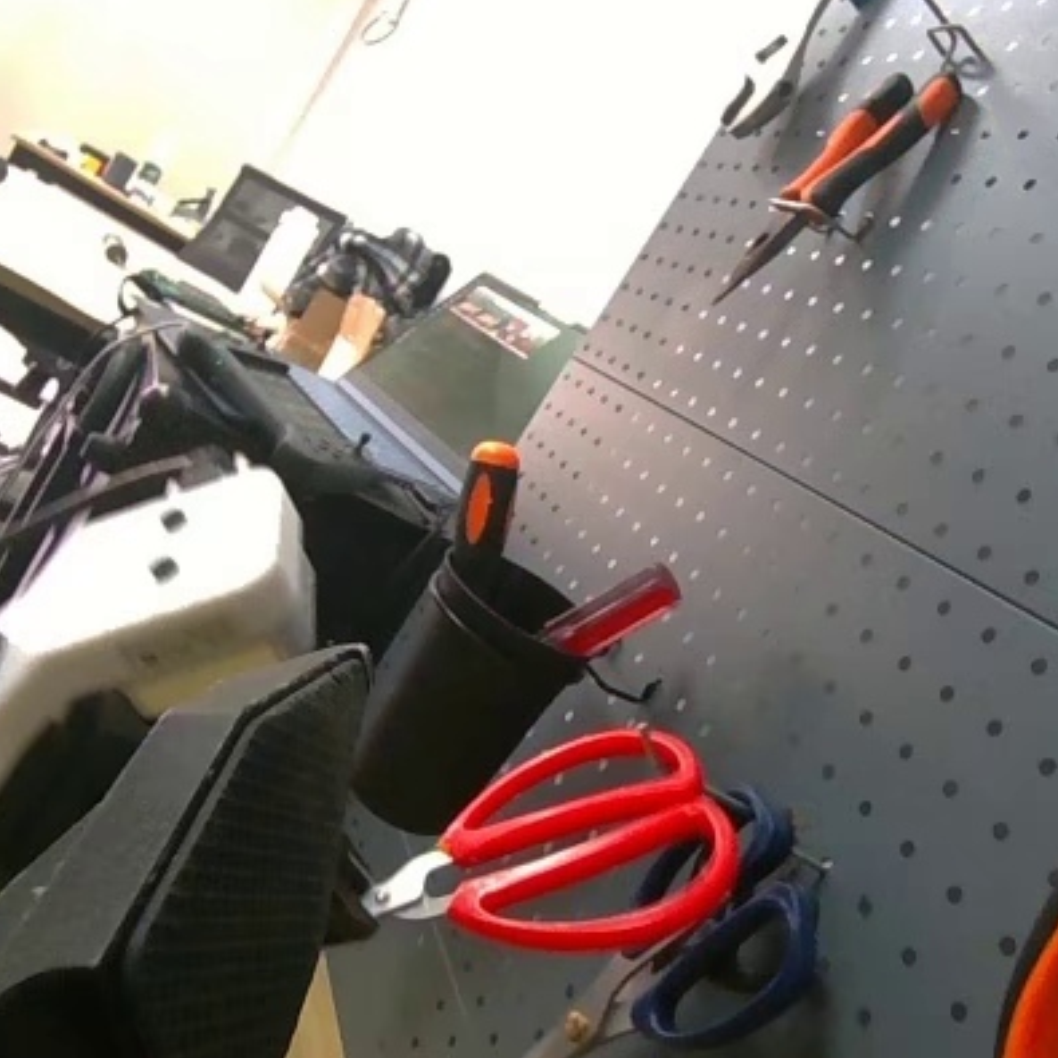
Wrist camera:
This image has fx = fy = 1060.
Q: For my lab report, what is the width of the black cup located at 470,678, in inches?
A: 2.8
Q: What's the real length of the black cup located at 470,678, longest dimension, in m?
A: 0.125
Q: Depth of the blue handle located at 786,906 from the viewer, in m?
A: 0.328
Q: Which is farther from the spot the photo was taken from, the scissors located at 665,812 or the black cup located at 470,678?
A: black cup
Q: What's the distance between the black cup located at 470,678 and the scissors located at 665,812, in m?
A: 0.164
